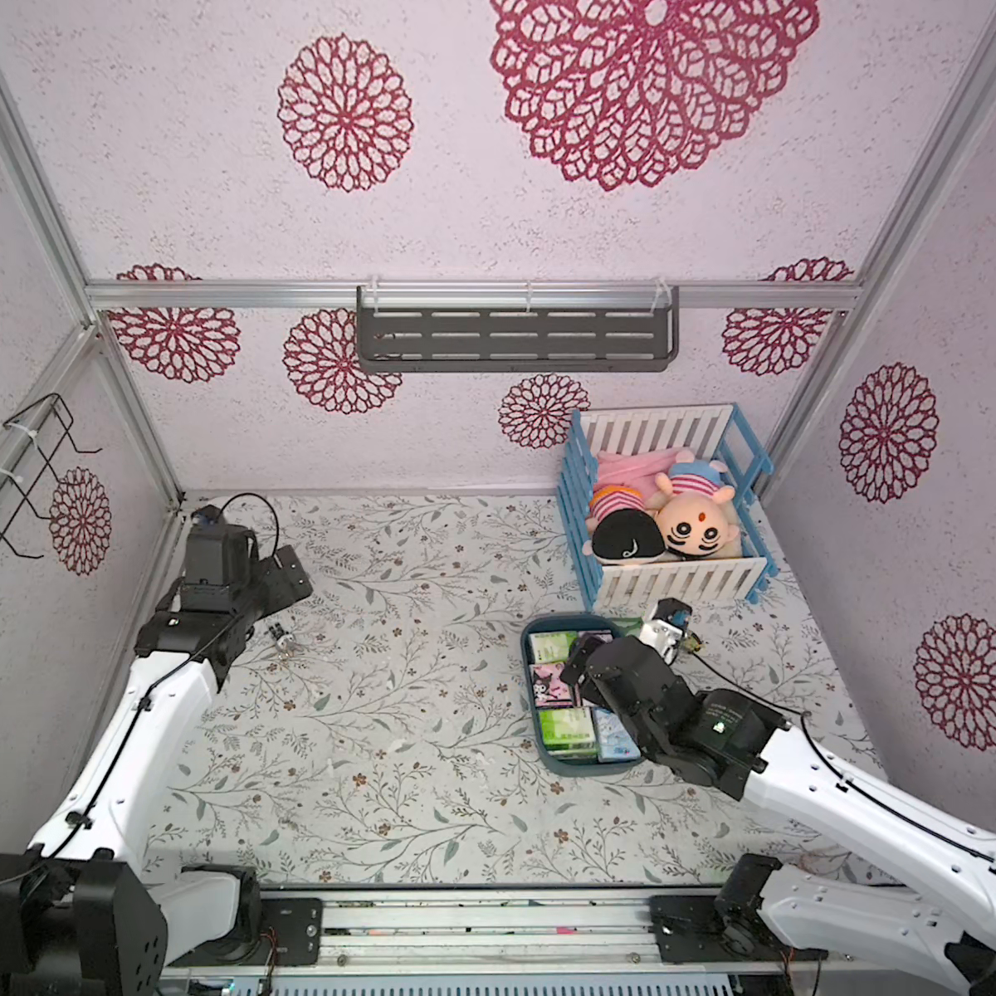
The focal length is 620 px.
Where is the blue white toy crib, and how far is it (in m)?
(594, 431), 1.098 m
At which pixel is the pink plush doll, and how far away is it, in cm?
(622, 531), 103.0 cm
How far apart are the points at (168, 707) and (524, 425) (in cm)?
86.4
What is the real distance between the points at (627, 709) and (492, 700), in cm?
38.7
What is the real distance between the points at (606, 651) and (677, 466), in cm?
58.9
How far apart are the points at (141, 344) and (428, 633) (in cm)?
68.1
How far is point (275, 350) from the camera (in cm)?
104.6
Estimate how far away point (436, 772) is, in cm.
89.0
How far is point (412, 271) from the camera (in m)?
0.944
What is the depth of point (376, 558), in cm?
114.1
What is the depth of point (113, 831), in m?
0.419
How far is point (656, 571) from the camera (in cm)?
100.5
